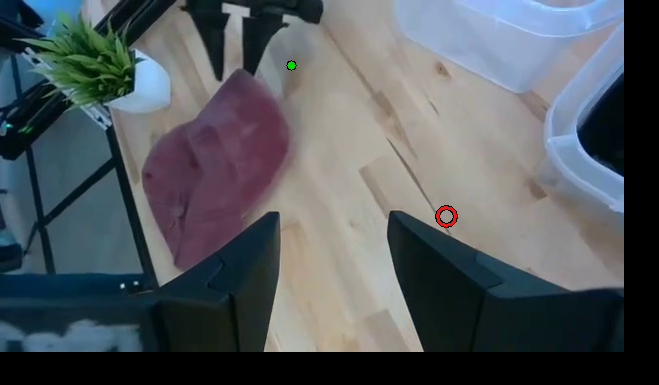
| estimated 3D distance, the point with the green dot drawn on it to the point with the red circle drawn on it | 262 mm |
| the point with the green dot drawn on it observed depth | 410 mm |
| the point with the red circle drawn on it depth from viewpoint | 307 mm |
